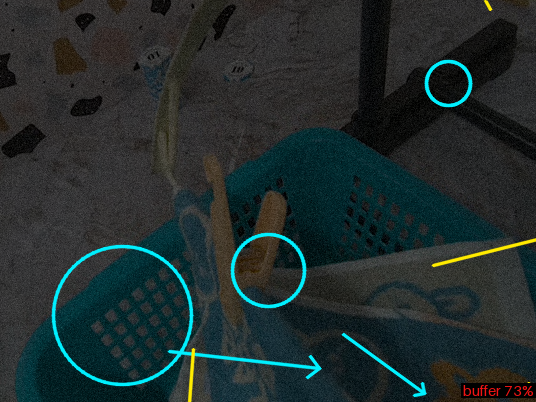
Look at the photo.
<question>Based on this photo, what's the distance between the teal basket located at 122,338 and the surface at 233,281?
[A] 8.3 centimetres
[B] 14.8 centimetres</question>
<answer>B</answer>
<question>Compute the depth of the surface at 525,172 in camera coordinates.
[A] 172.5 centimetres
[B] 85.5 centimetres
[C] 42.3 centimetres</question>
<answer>C</answer>
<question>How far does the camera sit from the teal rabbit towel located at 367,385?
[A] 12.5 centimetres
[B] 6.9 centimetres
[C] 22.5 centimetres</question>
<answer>C</answer>
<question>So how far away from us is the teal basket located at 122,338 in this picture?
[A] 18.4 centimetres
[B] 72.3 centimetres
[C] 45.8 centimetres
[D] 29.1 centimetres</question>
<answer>D</answer>
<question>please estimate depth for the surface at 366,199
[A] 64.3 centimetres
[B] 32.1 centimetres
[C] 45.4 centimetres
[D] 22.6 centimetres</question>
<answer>B</answer>
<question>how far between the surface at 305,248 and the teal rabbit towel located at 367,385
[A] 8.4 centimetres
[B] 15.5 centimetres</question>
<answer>B</answer>
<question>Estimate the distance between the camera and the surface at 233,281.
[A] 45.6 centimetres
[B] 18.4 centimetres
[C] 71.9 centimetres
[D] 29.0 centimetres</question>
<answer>B</answer>
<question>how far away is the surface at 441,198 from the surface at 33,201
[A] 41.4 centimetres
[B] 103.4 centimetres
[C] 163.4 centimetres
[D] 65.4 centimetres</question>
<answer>A</answer>
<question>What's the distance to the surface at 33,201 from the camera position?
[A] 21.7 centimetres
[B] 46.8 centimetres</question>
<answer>B</answer>
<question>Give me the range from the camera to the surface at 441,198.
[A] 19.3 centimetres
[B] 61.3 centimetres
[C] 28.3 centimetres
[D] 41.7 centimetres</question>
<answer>C</answer>
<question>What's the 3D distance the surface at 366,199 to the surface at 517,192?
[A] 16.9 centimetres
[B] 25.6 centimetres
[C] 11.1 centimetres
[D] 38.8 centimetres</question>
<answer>A</answer>
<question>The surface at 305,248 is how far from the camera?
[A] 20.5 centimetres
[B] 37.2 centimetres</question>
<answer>B</answer>
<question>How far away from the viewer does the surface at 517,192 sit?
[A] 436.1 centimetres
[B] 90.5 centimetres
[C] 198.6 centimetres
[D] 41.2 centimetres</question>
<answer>D</answer>
